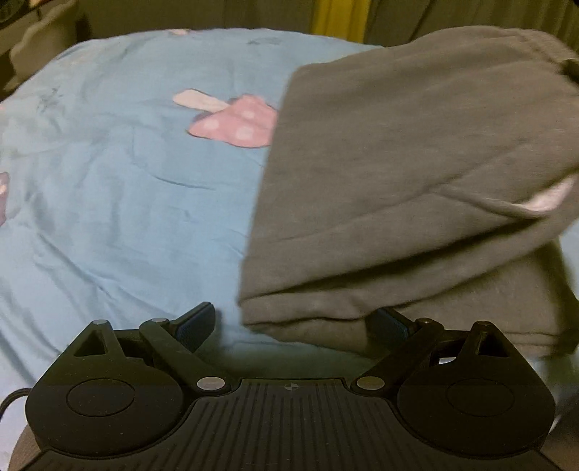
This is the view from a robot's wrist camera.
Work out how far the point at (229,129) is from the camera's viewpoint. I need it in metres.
0.268
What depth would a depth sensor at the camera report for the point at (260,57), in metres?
0.373
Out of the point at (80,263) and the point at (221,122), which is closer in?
point at (80,263)
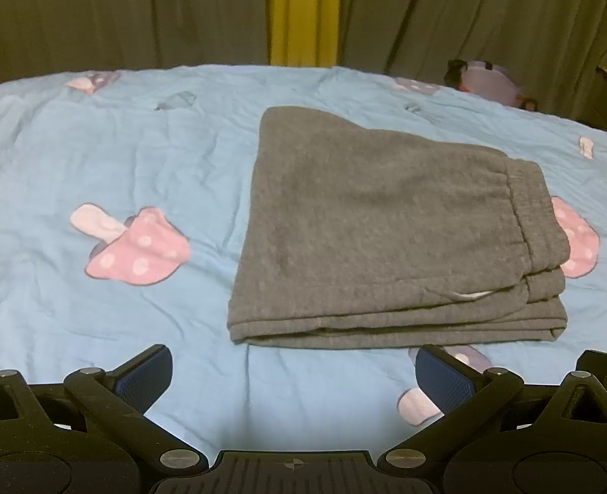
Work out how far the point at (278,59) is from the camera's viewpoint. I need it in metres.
1.242
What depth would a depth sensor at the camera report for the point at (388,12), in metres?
1.115
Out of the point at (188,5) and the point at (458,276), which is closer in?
point at (458,276)
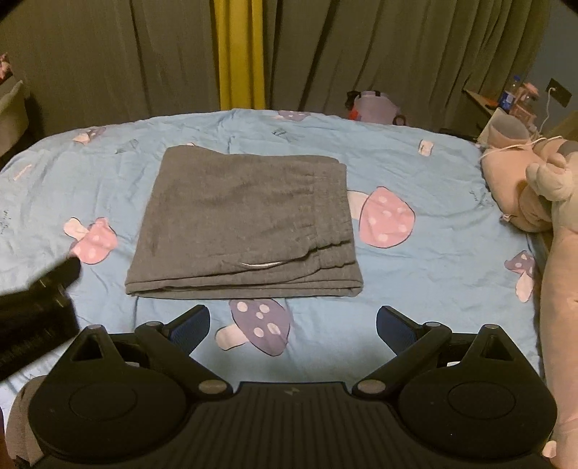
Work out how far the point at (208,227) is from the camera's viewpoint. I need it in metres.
0.372
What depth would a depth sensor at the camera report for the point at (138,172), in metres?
0.484
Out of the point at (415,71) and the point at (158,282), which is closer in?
point at (158,282)
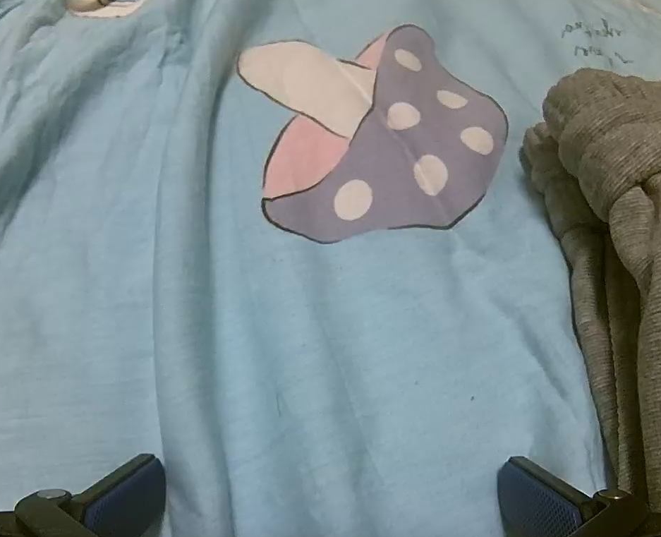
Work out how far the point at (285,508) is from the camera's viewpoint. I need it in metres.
0.125
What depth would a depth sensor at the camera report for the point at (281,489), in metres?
0.128
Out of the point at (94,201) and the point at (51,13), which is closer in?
point at (94,201)
